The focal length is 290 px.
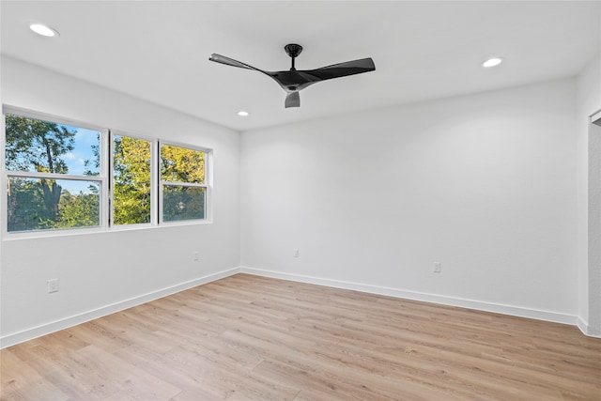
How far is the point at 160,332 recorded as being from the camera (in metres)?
2.73

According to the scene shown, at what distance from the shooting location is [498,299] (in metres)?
3.24

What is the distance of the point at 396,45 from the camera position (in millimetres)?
2324

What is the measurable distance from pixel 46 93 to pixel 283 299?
3.32m

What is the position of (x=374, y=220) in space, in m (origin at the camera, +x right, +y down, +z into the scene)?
(1.02, 0.27, 3.95)

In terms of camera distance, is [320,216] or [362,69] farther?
[320,216]

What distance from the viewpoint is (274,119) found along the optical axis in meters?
4.40

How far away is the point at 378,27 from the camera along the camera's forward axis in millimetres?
2080

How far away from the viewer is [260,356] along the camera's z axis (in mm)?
2328

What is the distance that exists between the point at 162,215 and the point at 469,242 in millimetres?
3926

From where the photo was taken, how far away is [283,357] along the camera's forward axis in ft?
7.61

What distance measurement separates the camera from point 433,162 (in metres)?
3.60

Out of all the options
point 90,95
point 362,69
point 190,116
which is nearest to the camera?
point 362,69

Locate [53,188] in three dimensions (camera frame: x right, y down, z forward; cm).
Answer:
(-247, -12, 287)

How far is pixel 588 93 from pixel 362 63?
2.32m

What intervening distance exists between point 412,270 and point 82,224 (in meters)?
3.90

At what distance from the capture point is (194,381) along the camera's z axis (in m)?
2.00

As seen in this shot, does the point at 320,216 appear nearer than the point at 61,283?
No

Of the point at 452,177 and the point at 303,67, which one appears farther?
the point at 452,177

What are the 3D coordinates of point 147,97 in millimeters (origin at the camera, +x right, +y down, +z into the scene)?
(-1839, -1245, 3449)

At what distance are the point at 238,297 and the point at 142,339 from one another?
131cm

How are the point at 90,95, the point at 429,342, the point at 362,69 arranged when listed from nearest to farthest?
the point at 362,69 → the point at 429,342 → the point at 90,95

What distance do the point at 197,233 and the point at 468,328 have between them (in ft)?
11.8
